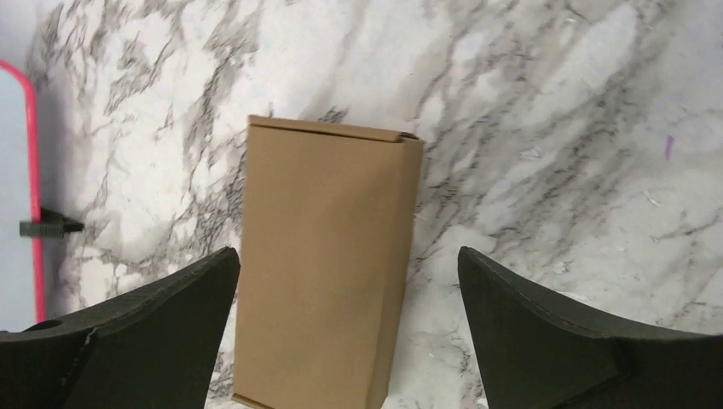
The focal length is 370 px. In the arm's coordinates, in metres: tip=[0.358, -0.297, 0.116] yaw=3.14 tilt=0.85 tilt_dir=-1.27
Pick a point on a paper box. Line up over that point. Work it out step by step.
Paper box: at (324, 264)
Where the gripper would land: (377, 239)
Error right in the picture: about -0.031 m
Error up in the picture: about -0.016 m
Picture right, in the arm's axes = (cos(yaw), sin(yaw)) = (cos(3.14), sin(3.14)) = (-1.000, 0.002)
Picture up, in the arm's axes = (-sin(yaw), cos(yaw)) = (-0.002, -1.000)
Move = error right * picture right + error up * picture up = -0.031 * (-1.000, 0.002) + (-0.016) * (-0.002, -1.000) = (0.031, 0.016) m
Goal = tip + move = (0.358, -0.297) + (0.031, 0.016) = (0.389, -0.281) m
Length of the move = sqrt(0.031^2 + 0.016^2) = 0.035 m
Lined up already (within 0.02 m)? 0.035 >= 0.02, so no
